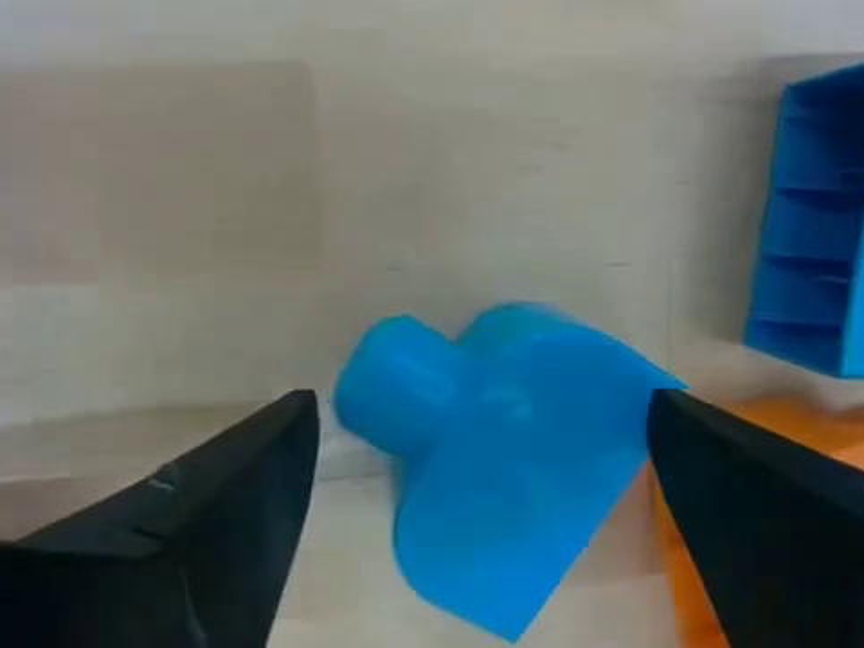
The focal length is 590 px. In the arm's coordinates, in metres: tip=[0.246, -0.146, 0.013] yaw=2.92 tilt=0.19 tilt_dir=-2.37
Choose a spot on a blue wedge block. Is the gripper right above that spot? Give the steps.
Blue wedge block: at (497, 458)
Spot straight below the gripper: (499, 419)
Error right in the image ~ 0.000 m
Error up in the image ~ -0.007 m
Image right, in the arm's axes = (cos(yaw), sin(yaw)) = (cos(2.92), sin(2.92)) = (-0.976, 0.220)
Image up, in the arm's axes = (-sin(yaw), cos(yaw)) = (-0.220, -0.976)
Move = error right * image right + error up * image up = 0.000 * (-0.976, 0.220) + (-0.007) * (-0.220, -0.976) = (0.002, 0.007) m
New position = tip + move = (0.246, -0.146) + (0.002, 0.007) = (0.248, -0.139) m
Distance to move = sqrt(0.002**2 + 0.007**2) = 0.007 m
Lined up (within 0.02 m)? 0.007 < 0.02, so yes
